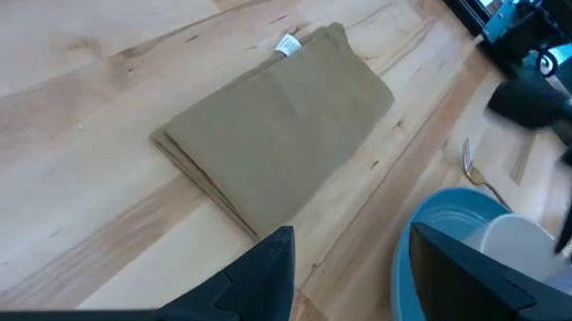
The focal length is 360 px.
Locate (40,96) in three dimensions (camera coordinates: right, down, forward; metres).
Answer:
(-0.161, -0.042, 0.252)

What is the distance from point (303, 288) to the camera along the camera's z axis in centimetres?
27.3

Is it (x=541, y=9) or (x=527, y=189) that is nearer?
(x=527, y=189)

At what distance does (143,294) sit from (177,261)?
0.03 m

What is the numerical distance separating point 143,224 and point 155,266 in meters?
0.03

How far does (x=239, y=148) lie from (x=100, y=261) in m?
0.12

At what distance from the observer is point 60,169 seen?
0.781 feet

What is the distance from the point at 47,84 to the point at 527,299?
0.29 meters

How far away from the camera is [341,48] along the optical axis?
38.8cm

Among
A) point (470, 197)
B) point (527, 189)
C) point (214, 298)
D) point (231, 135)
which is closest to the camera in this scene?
point (214, 298)

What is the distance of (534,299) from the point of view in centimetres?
5.6

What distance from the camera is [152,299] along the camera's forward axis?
0.23 meters

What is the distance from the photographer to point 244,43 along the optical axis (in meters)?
0.35

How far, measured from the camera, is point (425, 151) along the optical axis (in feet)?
1.35

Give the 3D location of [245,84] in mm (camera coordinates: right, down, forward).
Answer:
(-33, -64, 310)

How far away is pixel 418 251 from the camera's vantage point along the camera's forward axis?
0.09 meters

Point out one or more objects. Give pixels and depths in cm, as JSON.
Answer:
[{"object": "folded brown cloth", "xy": [282, 124], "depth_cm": 31.6}]

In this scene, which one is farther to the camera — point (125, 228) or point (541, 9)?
point (541, 9)
